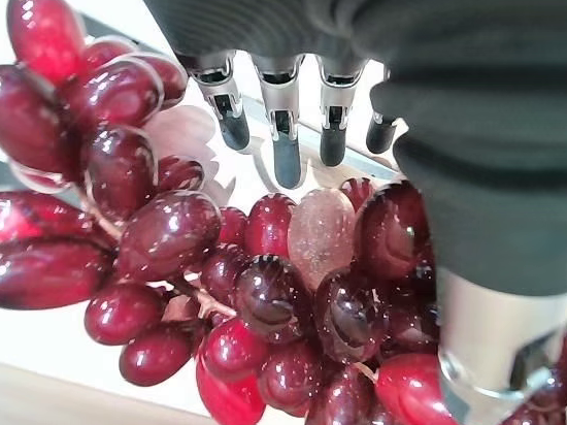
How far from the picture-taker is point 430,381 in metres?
0.075

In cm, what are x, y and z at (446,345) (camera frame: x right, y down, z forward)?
(3.6, 2.9, 6.8)

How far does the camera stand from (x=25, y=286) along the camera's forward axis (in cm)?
8.8

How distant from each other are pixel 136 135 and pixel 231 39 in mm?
40

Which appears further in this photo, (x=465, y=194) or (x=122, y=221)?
(x=122, y=221)

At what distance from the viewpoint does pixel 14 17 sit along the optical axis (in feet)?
0.348

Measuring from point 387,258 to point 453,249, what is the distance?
2.7cm

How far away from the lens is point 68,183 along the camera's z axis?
10.1cm

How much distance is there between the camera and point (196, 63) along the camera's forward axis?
0.099 meters

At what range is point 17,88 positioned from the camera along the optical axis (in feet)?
0.291

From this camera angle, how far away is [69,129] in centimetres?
9.8

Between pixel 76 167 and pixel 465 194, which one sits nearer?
pixel 465 194

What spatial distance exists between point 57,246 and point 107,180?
0.076 feet

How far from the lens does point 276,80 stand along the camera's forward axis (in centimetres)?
11.8

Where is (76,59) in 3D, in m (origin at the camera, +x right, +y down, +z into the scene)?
(-0.065, -0.048, 0.109)

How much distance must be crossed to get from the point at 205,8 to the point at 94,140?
51 millimetres

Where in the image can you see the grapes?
(248, 299)
